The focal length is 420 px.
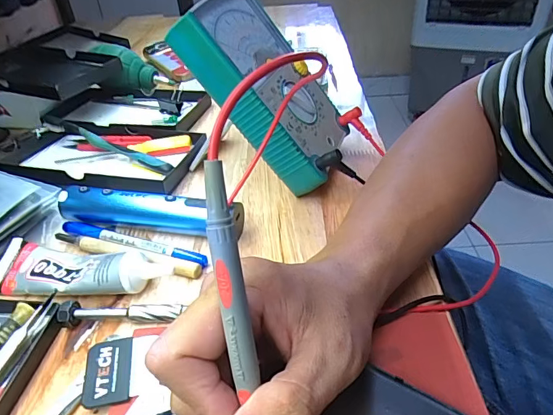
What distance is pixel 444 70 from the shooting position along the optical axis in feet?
5.713

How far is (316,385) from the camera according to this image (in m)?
0.154

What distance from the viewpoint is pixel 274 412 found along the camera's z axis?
0.144m

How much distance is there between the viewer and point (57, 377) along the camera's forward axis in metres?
0.250

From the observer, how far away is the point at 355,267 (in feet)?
0.734

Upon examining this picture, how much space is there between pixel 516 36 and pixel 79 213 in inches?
72.50

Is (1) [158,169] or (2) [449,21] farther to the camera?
(2) [449,21]

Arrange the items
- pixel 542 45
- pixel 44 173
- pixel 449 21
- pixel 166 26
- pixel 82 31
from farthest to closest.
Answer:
pixel 449 21 > pixel 166 26 > pixel 82 31 > pixel 44 173 > pixel 542 45

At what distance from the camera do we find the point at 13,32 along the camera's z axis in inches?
31.55

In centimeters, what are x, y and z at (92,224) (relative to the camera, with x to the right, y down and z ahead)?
(-15.2, 1.4, 35.3)

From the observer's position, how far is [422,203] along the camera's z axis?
273 millimetres

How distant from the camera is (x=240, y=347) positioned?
0.151 m

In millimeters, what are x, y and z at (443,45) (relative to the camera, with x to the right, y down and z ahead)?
(643, -622, 1655)

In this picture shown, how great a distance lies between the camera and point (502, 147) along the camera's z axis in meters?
0.324

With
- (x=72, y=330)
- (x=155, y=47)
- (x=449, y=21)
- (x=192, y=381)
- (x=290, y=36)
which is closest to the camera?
(x=192, y=381)

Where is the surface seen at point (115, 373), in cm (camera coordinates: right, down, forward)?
(-9.1, 9.4, 23.6)

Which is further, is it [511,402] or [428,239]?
[511,402]

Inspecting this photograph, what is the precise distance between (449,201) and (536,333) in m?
0.246

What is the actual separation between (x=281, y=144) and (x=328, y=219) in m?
0.072

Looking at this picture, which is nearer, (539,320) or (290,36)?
(539,320)

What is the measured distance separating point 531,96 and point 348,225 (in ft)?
0.548

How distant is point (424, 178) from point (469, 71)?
1.714 metres

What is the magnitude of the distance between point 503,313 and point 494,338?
2.9 cm
